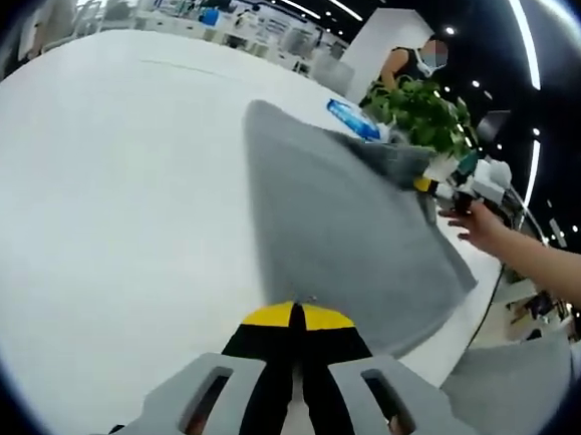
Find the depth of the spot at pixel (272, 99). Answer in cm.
Around 38cm
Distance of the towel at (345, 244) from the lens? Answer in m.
Around 0.17m
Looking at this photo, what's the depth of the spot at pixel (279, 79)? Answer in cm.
Around 57cm
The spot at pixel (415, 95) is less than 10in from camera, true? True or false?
False
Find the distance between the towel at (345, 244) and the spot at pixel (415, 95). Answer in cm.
Around 60cm
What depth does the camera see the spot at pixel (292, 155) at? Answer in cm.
Around 23cm
